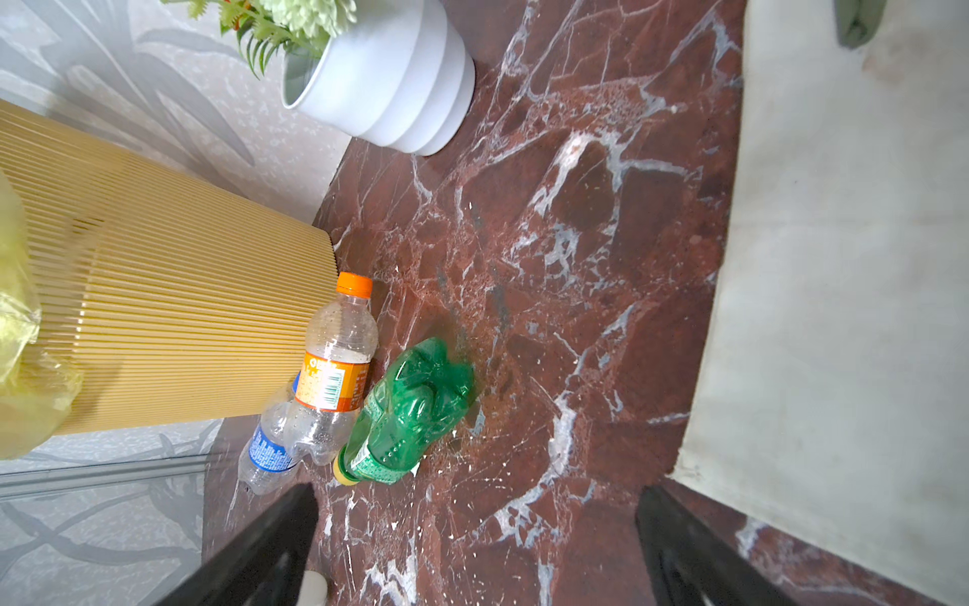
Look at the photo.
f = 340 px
gripper pushed 0.4 m where it points... still short of the potted plant? Return a boolean. -> False
Q: how far are the fingertips from the green bottle (metres)? -> ~0.109 m
How far left/right must the TCP travel to sit in line with the potted plant (metres)? -> 0.057 m left
Give the up/down error between the gripper's forward axis and the potted plant, measured in the wrist camera view. (in metres) -> 0.117 m up
